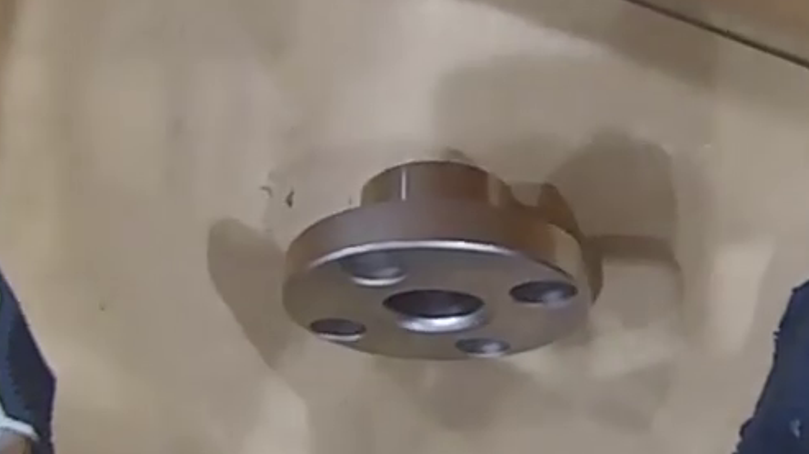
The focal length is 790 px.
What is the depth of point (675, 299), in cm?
15.3
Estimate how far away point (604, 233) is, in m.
0.15
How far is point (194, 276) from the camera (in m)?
0.19
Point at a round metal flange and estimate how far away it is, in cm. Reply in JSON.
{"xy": [442, 267], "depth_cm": 12.8}
